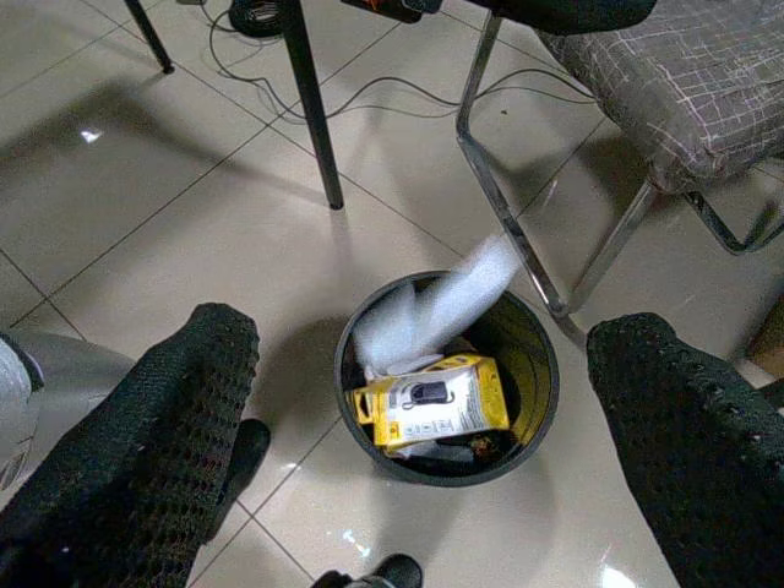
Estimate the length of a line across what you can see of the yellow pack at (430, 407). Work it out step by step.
Physical size: about 8.2 cm
Endpoints: (424, 370), (436, 437)
Size in the image = sqrt((436 - 424)^2 + (437 - 370)^2) = 68 px
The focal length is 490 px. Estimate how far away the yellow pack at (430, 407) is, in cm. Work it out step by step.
Distance = focal length * physical size / size in the image = 490 * 8.2 / 68 = 59.1 cm
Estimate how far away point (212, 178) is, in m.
0.960
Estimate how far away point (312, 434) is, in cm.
74.6
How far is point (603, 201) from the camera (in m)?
0.906
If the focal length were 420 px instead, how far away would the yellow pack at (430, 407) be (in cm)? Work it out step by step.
Distance = focal length * physical size / size in the image = 420 * 8.2 / 68 = 50.6 cm
